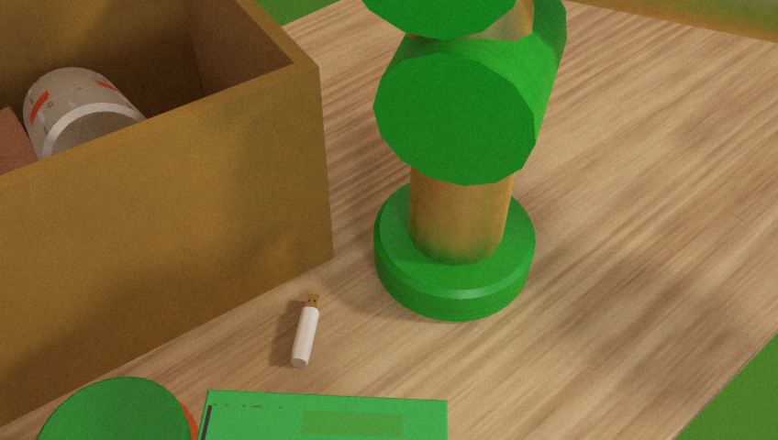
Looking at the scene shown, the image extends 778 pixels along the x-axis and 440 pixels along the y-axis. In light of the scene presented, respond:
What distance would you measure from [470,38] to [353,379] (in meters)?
0.228

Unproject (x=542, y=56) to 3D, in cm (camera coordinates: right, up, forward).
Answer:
(7.7, 8.2, 35.9)

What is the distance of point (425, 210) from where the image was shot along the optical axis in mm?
441

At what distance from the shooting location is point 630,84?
647 mm

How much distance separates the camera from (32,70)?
0.497 m

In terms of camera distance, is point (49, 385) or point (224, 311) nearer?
point (49, 385)

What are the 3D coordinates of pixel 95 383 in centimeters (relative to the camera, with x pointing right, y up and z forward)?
(-14.1, -7.9, 34.4)

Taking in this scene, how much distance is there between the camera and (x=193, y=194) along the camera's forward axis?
39.4 cm

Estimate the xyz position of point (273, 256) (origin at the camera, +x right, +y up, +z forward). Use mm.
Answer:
(-76, -24, 473)

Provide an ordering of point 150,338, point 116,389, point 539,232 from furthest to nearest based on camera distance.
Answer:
point 539,232 > point 150,338 > point 116,389

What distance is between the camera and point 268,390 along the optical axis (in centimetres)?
44.7

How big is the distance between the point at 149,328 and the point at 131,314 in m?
0.021

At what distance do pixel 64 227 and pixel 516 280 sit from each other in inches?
10.73

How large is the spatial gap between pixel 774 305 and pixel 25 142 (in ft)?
1.687

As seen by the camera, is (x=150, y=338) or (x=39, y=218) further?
(x=150, y=338)

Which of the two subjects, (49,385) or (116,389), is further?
(49,385)

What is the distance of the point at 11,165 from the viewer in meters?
0.450

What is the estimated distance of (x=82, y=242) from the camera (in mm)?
371

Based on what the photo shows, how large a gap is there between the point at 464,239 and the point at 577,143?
0.200 m

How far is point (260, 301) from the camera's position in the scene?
0.490 metres

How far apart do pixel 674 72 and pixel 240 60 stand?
0.410m

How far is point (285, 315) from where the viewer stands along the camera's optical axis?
19.00 inches

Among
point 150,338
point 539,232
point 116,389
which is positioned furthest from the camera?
point 539,232
